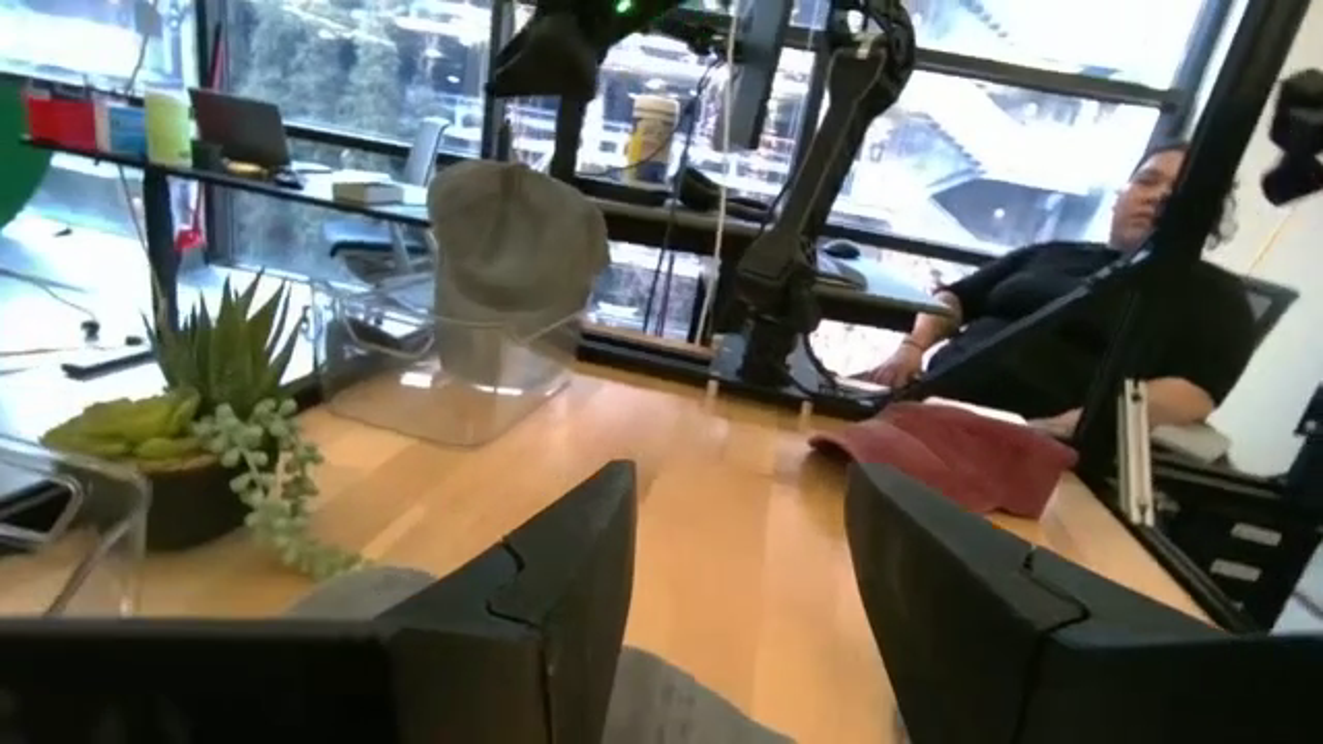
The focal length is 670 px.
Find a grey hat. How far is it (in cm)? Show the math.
Position in the image: (517, 224)
Edge pixels: (437, 275), (604, 265)
Apparent size = sqrt((604 - 437)^2 + (275 - 265)^2) = 167 px
Actual size: about 16.1 cm
Distance = focal length * actual size / apparent size = 670 * 16.1 / 167 = 64.6 cm
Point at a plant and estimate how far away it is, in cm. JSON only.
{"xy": [222, 358], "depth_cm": 36.5}
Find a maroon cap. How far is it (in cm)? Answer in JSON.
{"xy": [985, 461], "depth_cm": 59.5}
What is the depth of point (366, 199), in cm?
209.4
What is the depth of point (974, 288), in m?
1.700
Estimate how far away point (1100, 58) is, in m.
2.919
